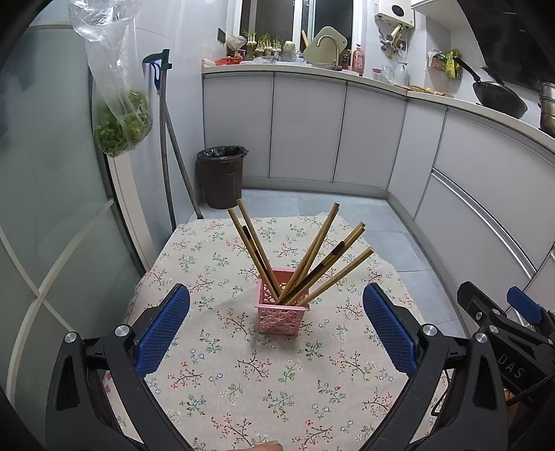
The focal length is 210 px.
farther from camera: the dark bin at (222, 173) or the floral tablecloth at (242, 374)? Reply in plain English.
Answer:
The dark bin is farther.
Between the dark bin at (222, 173) and point (139, 324), how far is it (m)? Reply in plain English.
Answer:
Approximately 1.037 m.
Of point (222, 365) and the leaning mop at (163, 145), which one is farther from the camera? Reply in plain English.
Answer:
I'd go with the leaning mop at (163, 145).
Along the camera's optical axis, how much farther is point (279, 61) than the pink lattice holder at (280, 310) (m)? Reply in plain English.
Answer:
Point (279, 61) is 1.024 m farther back.
Is point (364, 56) or point (139, 324) the nearer one? Reply in plain English.
Answer:
Point (139, 324) is closest.
